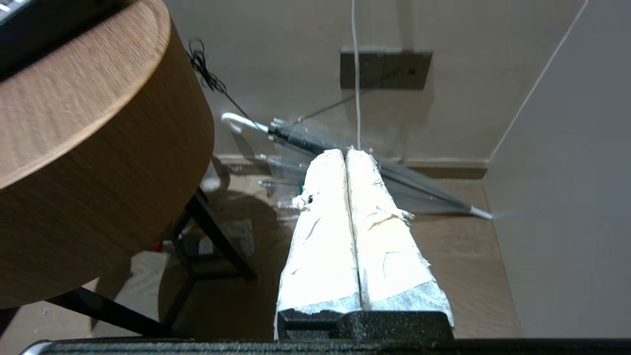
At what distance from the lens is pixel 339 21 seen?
0.549 metres

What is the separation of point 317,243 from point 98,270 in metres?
0.346

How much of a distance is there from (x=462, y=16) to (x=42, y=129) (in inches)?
22.89

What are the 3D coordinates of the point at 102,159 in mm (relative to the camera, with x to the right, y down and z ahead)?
(-180, -17, 268)

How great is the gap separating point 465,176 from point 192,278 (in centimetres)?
74.0

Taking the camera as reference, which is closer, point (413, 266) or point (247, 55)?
point (413, 266)

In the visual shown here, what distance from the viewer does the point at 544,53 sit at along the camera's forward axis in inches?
22.06

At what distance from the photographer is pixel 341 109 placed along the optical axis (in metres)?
0.719

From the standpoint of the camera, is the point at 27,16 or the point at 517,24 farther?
the point at 517,24

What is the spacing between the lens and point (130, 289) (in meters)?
0.759

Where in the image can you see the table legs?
[212, 237]

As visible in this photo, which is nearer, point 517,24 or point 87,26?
point 87,26

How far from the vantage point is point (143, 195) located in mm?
322

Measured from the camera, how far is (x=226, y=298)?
734 millimetres

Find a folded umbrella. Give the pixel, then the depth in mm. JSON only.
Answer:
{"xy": [414, 181], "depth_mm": 777}

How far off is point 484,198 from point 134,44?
826 mm

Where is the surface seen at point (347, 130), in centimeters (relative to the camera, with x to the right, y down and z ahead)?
(7.6, -12.0, 77.7)

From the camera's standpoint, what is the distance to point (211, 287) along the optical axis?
0.747 metres

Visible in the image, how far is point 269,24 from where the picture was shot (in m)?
0.566
